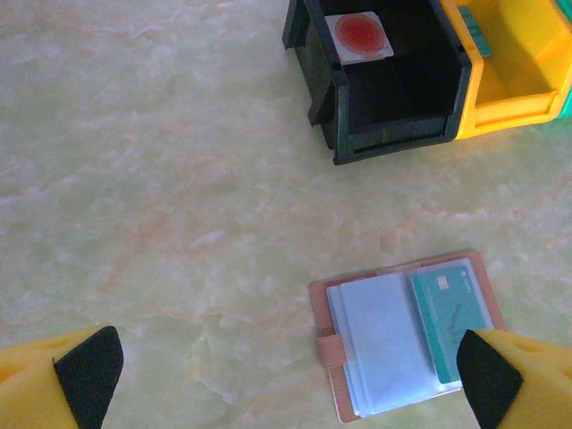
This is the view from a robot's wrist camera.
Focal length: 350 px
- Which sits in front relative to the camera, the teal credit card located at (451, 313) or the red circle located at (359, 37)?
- the teal credit card
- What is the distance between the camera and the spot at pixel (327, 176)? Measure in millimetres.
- ~320 millimetres
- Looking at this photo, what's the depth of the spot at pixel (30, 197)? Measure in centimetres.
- ~27.4 centimetres
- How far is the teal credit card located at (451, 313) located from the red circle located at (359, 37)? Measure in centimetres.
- ~27.9 centimetres
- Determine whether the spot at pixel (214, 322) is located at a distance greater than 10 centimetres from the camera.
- yes
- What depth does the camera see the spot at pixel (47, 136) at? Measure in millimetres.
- ~291 millimetres
